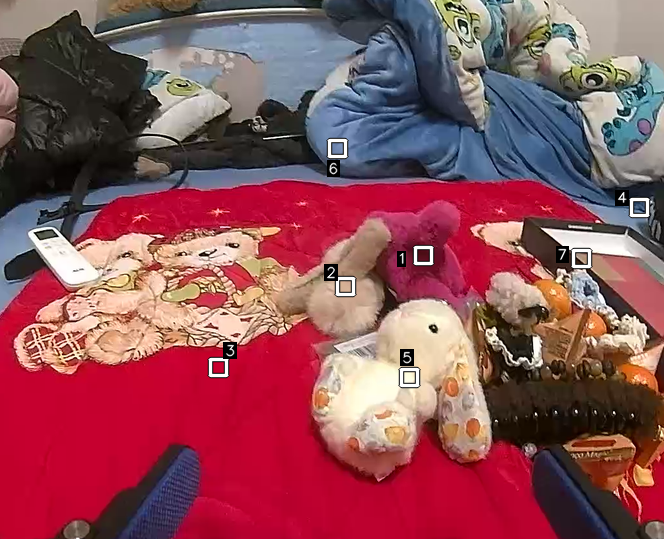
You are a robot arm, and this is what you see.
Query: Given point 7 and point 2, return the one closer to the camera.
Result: point 2
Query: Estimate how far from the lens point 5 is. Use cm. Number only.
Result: 19.7
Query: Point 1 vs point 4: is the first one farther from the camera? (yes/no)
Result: No
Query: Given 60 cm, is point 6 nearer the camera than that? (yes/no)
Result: No
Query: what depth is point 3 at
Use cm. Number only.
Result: 26.6
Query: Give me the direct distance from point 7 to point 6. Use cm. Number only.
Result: 54.8
